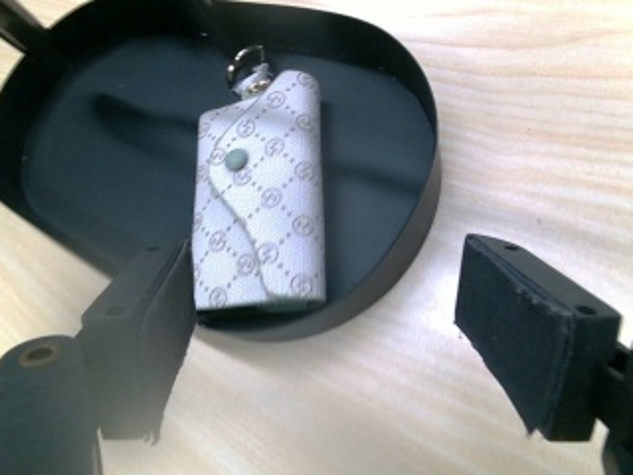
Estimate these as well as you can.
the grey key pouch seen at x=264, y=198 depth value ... 18.2 centimeters
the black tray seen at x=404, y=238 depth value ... 15.8 centimeters
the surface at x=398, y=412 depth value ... 15.9 centimeters
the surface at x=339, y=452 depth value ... 16.1 centimeters
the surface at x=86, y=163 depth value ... 26.4 centimeters
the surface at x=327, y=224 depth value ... 19.2 centimeters
